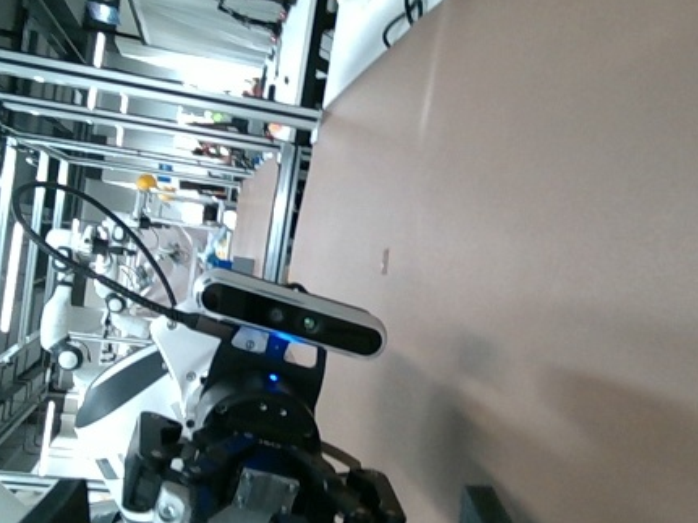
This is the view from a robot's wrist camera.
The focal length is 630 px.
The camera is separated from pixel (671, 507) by 10 in.
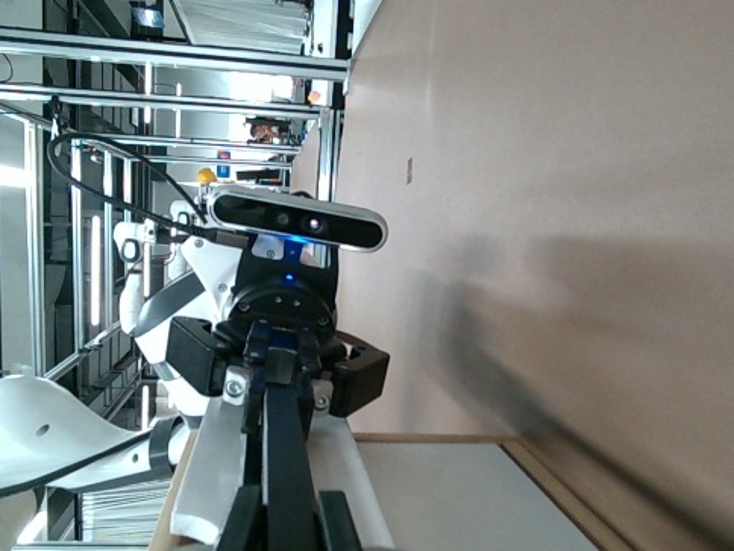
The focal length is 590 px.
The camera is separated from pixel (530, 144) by 15 in.
